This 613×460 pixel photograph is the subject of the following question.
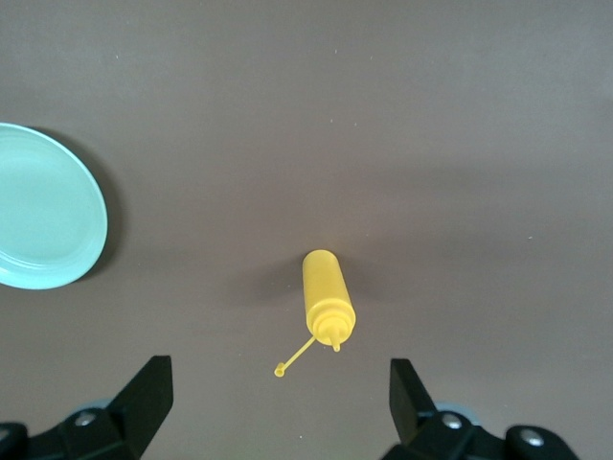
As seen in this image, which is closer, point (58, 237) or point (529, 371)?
point (58, 237)

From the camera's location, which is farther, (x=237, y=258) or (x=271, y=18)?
(x=237, y=258)

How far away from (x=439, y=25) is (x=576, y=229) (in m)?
0.319

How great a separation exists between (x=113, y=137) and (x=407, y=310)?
43.3 centimetres

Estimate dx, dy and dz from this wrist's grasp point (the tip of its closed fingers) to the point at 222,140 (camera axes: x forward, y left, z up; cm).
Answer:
(26.7, 8.9, 16.6)

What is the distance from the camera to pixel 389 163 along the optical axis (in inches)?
17.61

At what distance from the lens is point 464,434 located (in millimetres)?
98

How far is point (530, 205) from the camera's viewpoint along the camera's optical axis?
1.550ft

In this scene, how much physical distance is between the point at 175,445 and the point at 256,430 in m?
0.130

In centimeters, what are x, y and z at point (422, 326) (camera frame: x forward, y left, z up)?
(52.5, -16.2, -13.4)

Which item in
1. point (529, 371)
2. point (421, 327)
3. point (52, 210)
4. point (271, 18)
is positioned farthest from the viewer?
point (529, 371)

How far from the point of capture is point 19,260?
0.462 metres

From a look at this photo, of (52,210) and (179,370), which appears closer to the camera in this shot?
(52,210)

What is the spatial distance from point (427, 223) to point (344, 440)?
37.6 centimetres

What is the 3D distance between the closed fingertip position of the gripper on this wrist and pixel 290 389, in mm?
427

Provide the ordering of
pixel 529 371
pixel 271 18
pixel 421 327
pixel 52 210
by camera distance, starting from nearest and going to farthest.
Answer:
pixel 271 18
pixel 52 210
pixel 421 327
pixel 529 371

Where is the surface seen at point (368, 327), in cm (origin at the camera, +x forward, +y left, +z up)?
(52.2, -8.4, -13.5)

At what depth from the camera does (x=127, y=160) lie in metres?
0.434

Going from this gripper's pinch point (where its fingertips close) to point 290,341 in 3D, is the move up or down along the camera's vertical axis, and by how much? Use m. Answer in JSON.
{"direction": "down", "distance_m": 0.096}

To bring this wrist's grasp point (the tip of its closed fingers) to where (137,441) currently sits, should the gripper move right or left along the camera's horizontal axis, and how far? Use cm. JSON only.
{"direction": "left", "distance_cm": 4.5}

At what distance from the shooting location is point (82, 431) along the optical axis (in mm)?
100

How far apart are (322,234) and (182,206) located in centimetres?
17.7

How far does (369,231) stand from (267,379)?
266 mm

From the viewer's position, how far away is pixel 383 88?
420 mm

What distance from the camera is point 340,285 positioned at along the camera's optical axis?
397 mm

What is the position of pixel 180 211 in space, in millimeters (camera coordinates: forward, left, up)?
(456, 158, 25)

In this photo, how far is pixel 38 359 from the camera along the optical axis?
0.519 meters
